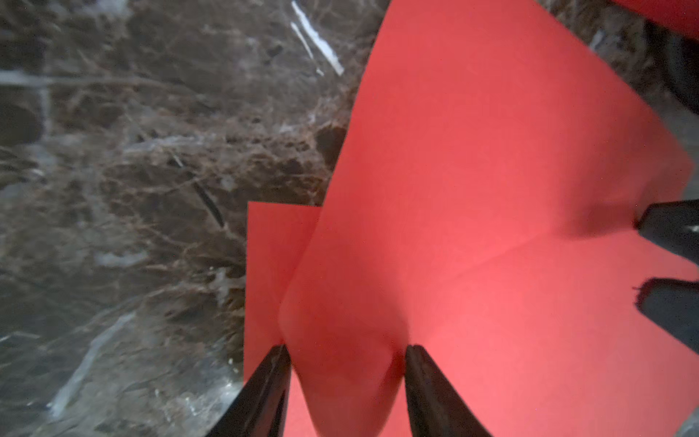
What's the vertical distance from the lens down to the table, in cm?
9.2 cm
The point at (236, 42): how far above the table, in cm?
0.0 cm
